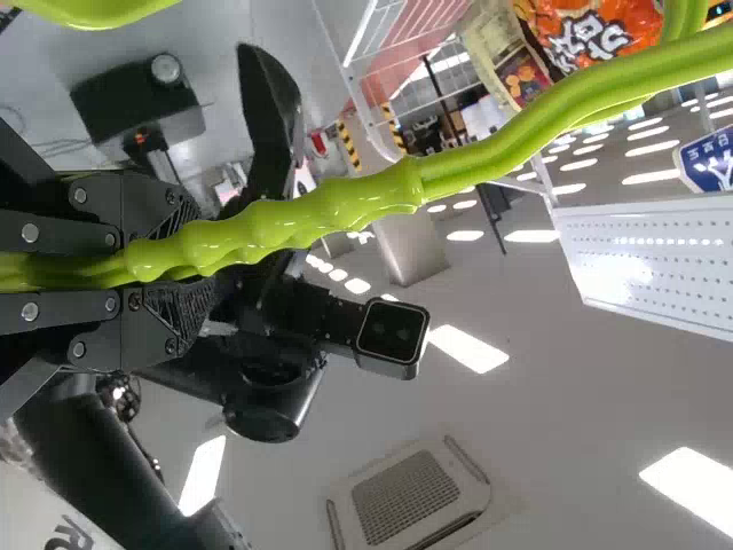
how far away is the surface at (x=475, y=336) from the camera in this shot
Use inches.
Close to 137 inches.

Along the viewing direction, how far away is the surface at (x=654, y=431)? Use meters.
The camera is 2.02 meters from the surface at (x=654, y=431).

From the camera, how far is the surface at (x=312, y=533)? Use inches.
Maybe 91 inches.

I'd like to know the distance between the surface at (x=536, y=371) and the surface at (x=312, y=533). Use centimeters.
159 centimeters

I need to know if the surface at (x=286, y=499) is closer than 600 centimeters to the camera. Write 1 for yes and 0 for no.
1

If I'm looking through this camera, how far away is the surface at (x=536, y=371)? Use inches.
Close to 109 inches.

